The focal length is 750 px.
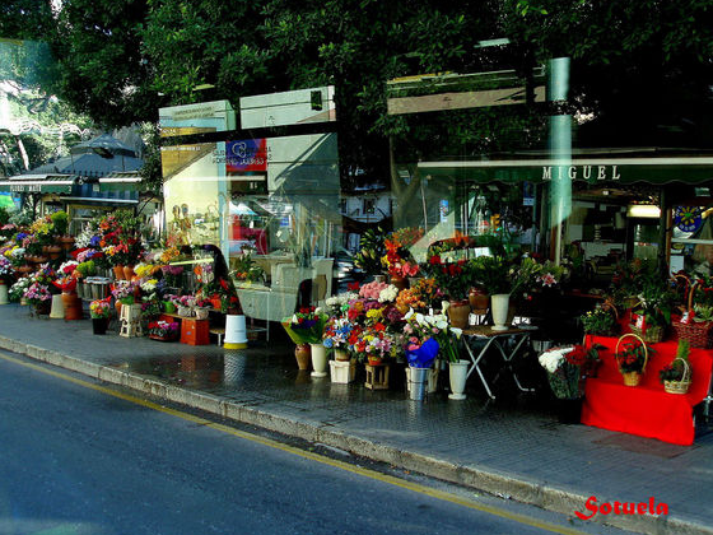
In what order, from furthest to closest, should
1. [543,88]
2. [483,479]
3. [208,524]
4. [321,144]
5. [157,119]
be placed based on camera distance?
[157,119] → [321,144] → [543,88] → [483,479] → [208,524]

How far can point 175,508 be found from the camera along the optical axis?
4.92m

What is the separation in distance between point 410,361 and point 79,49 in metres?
7.32

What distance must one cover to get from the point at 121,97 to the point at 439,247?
6.36 metres

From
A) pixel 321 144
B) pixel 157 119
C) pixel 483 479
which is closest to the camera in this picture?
pixel 483 479

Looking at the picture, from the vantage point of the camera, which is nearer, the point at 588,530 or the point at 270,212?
the point at 588,530

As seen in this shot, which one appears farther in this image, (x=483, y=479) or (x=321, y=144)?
(x=321, y=144)

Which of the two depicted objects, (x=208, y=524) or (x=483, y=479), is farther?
(x=483, y=479)

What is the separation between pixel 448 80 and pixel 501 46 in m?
0.85

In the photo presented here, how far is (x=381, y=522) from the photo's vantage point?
15.8 ft

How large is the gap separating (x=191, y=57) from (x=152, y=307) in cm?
424

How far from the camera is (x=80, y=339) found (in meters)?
11.8

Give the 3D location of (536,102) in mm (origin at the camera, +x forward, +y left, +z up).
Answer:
(8778, -2134, 1953)

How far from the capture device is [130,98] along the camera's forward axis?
12.0 metres

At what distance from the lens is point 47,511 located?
4.81m

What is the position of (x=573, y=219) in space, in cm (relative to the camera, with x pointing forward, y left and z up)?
(1047, -306, 67)

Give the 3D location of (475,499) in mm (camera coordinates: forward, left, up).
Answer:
(5349, -851, -1659)

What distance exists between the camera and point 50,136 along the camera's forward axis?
34695 mm

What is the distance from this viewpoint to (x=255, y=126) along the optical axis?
10360 millimetres

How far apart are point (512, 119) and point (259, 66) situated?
315 centimetres

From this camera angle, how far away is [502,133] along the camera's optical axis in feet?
30.2

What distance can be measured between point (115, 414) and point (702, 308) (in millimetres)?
5790

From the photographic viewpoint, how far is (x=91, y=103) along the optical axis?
41.5ft
